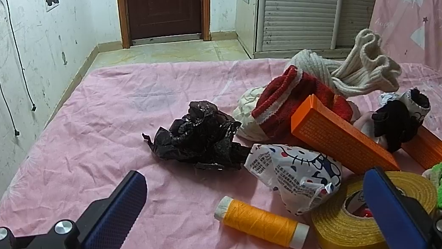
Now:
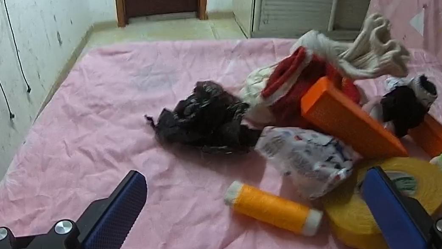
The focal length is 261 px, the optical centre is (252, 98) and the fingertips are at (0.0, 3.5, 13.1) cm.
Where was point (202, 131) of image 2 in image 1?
[196, 149]
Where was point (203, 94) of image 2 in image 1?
[197, 114]
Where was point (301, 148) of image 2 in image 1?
[287, 164]
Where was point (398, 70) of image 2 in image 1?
[389, 85]
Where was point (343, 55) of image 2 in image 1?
[335, 72]
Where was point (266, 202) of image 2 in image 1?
[254, 216]
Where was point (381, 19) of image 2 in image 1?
[371, 35]
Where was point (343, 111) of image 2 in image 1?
[332, 127]
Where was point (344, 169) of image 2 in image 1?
[331, 184]
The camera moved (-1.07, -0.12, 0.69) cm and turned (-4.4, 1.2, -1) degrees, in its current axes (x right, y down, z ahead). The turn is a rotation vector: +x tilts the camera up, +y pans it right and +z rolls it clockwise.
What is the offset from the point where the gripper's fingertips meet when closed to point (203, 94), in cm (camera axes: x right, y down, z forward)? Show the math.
Match in image 1: (197, 114)
Lens distortion: small
Without the rotation = (197, 114) rotated by (4.4, -1.2, 1) degrees = (191, 93)
Parallax in x = 191 - 203 = -12 px
Pixels from centre = 191 - 252 = -61 px
Depth = (focal length * move right - pixels from centre * move ahead) / parallax = (261 * (-1.07) - (-61) * 0.69) / (-12) = (-279.27 - (-42.09)) / (-12) = -237.18 / (-12) = 19.8 cm
Right of the camera = (x - centre x) * depth / focal length = (203 - 252) * 19.8 / 261 = -3.7 cm
Down from the camera = (y - centre y) * depth / focal length = (94 - 98) * 19.8 / 261 = -0.3 cm
From the fingertips = (right, down, depth) - fingertips = (-3.7, -0.3, 19.8) - (0.0, 3.5, 13.1) = (-3.7, -3.8, 6.7) cm
Would the fingertips close on that exact spot? no
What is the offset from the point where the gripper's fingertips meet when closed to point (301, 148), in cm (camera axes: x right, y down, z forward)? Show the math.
Match in image 1: (287, 164)
Lens distortion: small
Without the rotation = (287, 164) rotated by (4.4, -1.2, 1) degrees = (280, 143)
Parallax in x = 280 - 301 = -21 px
Pixels from centre = 280 - 252 = 28 px
Depth = (focal length * move right - pixels from centre * move ahead) / parallax = (261 * (-1.07) - 28 * 0.69) / (-21) = (-279.27 - 19.32) / (-21) = -298.59 / (-21) = 14.2 cm
Right of the camera = (x - centre x) * depth / focal length = (301 - 252) * 14.2 / 261 = 2.7 cm
Down from the camera = (y - centre y) * depth / focal length = (148 - 98) * 14.2 / 261 = 2.7 cm
From the fingertips = (right, down, depth) - fingertips = (2.7, 2.7, 14.2) - (0.0, 3.5, 13.1) = (2.7, -0.8, 1.1) cm
Would the fingertips close on that exact spot? maybe
